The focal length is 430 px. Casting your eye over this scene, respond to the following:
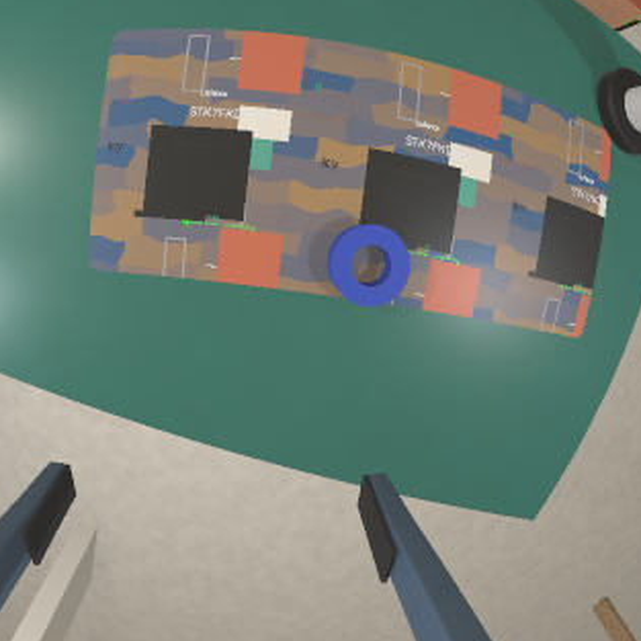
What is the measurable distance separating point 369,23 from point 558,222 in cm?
23.7

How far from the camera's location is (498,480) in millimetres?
412

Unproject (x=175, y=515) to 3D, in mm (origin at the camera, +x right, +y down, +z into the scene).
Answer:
(-529, 733, 1412)

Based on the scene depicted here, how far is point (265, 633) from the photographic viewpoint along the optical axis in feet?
5.366

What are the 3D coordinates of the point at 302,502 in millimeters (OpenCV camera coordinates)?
(-52, 660, 1449)

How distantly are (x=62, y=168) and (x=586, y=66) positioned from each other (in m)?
0.500

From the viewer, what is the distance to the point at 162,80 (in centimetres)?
28.7

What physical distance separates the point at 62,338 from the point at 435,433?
0.355 metres

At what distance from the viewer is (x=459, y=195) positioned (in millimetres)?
337

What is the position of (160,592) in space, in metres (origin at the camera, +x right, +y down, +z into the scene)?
(-0.665, 1.210, 1.513)

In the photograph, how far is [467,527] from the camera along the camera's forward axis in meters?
1.575

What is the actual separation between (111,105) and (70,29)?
0.092 metres

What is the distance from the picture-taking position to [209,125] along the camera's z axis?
301 mm

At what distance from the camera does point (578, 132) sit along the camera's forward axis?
33.4 cm

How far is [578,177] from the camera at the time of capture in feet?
1.129

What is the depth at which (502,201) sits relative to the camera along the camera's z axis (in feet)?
1.122
